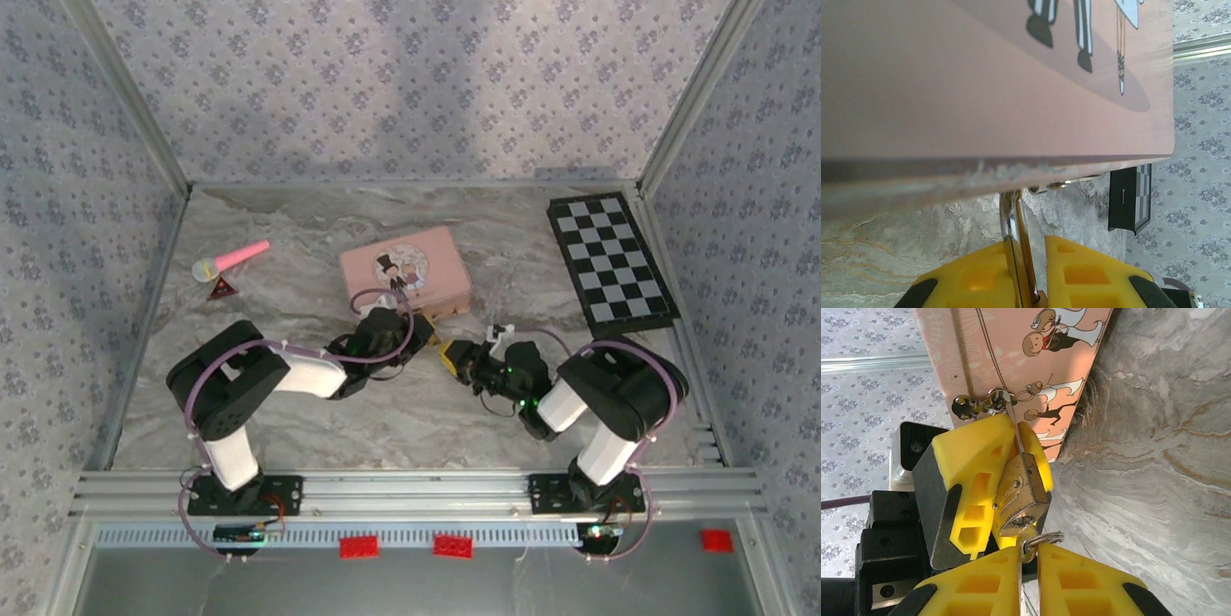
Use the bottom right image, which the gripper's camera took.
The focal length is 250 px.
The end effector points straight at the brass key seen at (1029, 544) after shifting 0.0 cm right and 0.1 cm up.
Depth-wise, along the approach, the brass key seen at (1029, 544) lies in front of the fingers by 0.6 cm.
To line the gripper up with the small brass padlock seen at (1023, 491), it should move 0.3 cm left and 1.9 cm up.
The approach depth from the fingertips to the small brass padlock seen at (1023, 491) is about 1.7 cm.
